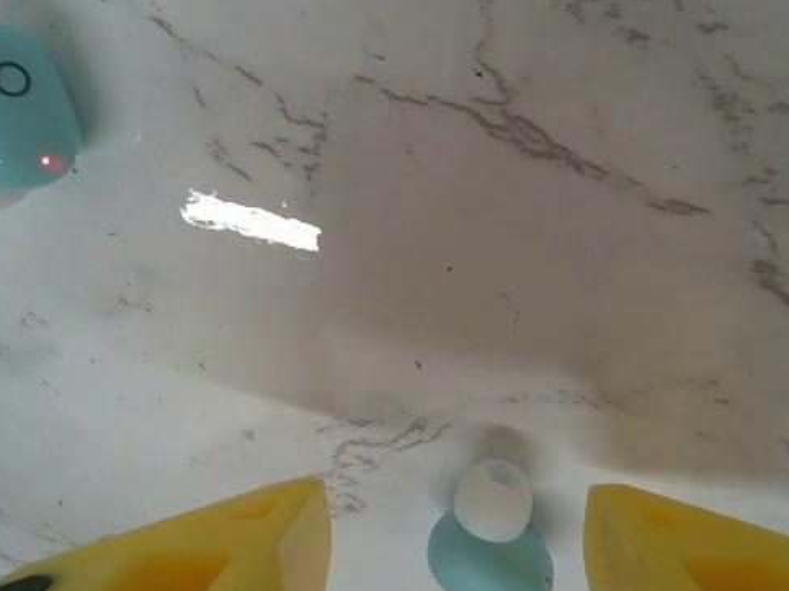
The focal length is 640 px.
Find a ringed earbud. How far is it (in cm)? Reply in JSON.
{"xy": [5, 105], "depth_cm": 7.7}
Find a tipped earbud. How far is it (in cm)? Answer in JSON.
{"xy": [490, 567], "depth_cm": 10.1}
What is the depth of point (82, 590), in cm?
6.1
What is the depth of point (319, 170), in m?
0.087
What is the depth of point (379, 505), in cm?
11.3
